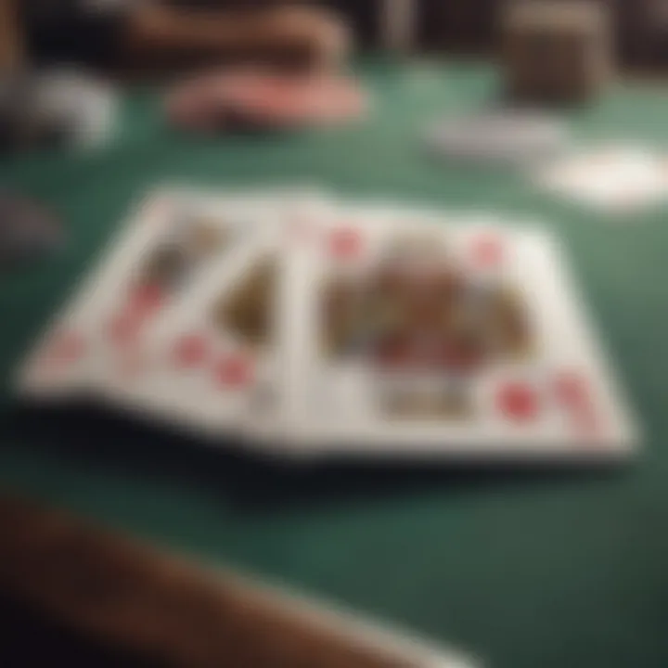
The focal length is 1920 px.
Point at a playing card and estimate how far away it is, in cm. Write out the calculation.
Location: (443, 343)
Opposite edges: (292, 304), (618, 391)
Size in the image = sqrt((618 - 292)**2 + (391 - 304)**2) = 337 px
Actual size ~ 6.4 cm
Depth = focal length * actual size / size in the image = 1920 * 6.4 / 337 = 36.5 cm
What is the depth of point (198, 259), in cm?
40.6
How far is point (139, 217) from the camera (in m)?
0.440
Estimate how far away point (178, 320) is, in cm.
37.8
